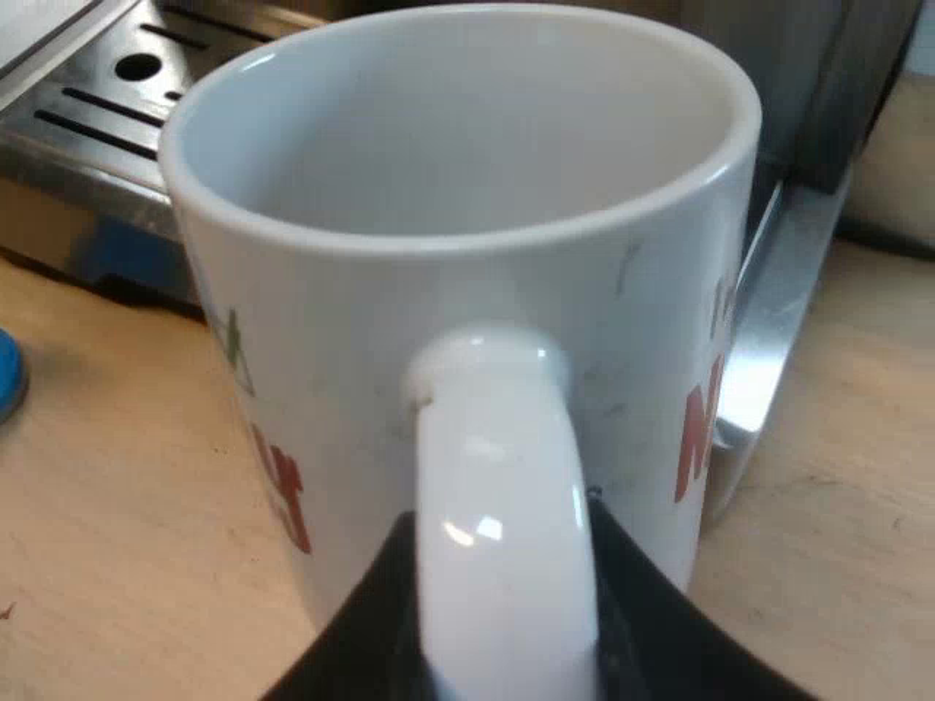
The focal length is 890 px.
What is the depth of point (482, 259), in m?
0.096
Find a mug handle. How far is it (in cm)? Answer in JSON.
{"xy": [507, 599], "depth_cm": 7.9}
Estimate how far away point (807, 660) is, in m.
0.281
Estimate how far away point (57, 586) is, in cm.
29.0
